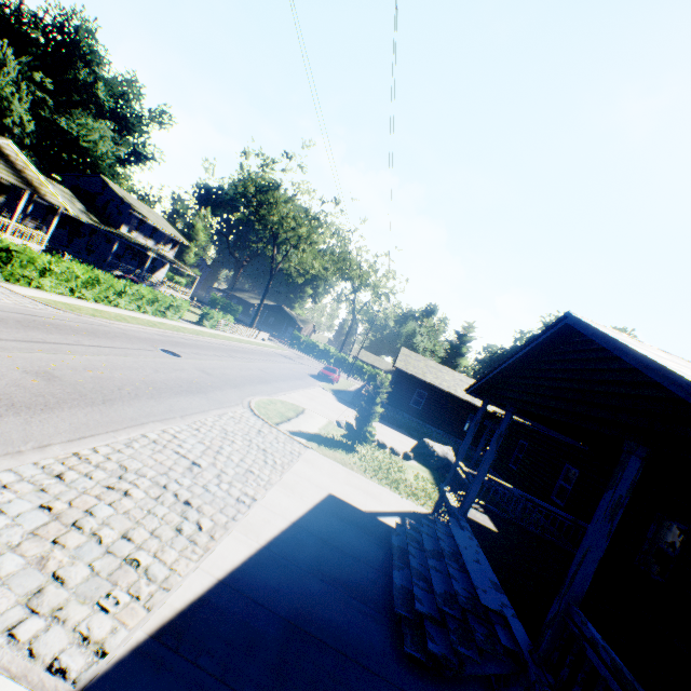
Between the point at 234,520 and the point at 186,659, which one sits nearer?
the point at 186,659

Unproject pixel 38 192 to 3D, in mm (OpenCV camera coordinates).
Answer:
(-21685, -10785, 24391)

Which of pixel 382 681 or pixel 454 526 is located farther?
pixel 454 526

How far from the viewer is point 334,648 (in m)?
4.95

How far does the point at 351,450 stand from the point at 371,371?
4863 centimetres

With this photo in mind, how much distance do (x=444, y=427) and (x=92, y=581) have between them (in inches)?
1141

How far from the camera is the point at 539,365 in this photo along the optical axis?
361 inches

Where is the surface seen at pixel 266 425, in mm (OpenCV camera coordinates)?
(-2995, 3036, 13039)

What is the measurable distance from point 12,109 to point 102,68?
44.4 ft

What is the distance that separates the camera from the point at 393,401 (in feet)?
102

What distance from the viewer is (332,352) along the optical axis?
64750 mm

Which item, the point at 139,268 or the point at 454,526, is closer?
the point at 454,526

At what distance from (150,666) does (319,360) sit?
198 ft

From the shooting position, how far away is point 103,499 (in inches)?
220

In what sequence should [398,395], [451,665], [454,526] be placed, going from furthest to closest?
[398,395], [454,526], [451,665]

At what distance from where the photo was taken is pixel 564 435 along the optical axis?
40.6 feet

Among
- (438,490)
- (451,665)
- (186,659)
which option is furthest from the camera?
(438,490)

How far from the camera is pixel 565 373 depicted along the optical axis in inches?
303

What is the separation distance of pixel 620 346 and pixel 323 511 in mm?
7225

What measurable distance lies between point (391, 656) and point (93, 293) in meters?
22.9

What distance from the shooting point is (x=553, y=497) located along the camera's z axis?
14617mm

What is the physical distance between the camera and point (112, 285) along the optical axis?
2156 centimetres

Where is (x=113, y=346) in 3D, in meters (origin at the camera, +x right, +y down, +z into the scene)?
(-9.49, 0.02, 14.16)
